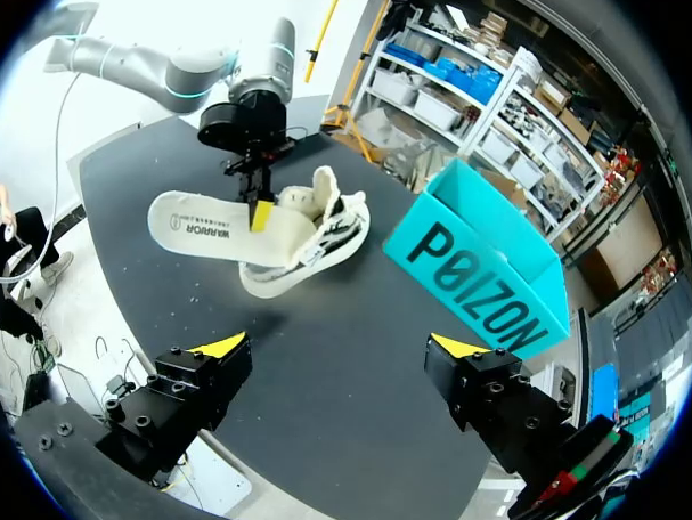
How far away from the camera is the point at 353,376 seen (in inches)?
11.99

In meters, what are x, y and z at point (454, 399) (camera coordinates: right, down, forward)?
(0.045, 0.058, 0.081)

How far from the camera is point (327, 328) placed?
1.097 ft

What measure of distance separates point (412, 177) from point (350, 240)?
1539mm

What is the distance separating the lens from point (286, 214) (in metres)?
0.315

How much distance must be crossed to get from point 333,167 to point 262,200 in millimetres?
365

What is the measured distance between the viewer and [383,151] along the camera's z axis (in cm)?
215.1

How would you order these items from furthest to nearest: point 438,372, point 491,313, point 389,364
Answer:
point 491,313 → point 389,364 → point 438,372

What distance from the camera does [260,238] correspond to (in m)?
0.282

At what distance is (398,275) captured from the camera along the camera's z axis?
0.438 meters

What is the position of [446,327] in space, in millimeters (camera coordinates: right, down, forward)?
(184, 125, 403)

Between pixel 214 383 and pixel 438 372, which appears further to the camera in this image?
pixel 438 372

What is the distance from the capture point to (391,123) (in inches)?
85.38

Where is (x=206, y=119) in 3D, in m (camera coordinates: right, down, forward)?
(-0.154, -0.156, 0.201)

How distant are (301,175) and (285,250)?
0.280 metres

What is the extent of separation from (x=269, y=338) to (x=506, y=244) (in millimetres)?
601

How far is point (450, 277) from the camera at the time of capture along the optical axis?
392 mm

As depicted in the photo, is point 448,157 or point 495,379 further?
point 448,157

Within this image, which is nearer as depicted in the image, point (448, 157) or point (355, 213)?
point (355, 213)

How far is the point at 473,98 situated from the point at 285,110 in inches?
80.57

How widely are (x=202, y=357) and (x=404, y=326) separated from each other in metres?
0.351

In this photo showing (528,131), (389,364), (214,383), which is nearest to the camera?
(214,383)

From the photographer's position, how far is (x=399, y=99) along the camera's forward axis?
6.010 feet
